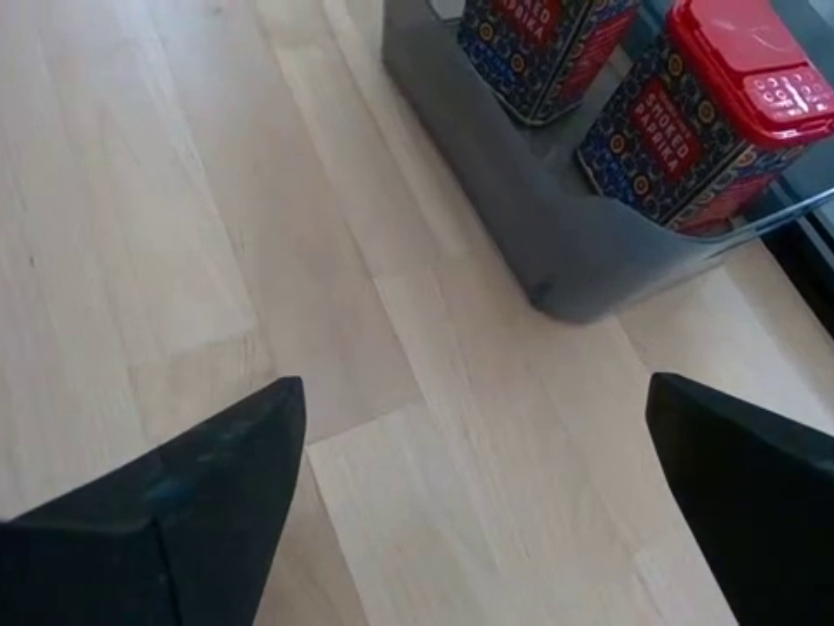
How far is the lid displaced sideways from the gripper fingers?
1: left by 11.2 cm
2: right by 11.2 cm
2
Vertically, in the gripper's view, how far is the lid from the jaws' center line?
1: up by 5.8 cm
2: down by 5.8 cm
1
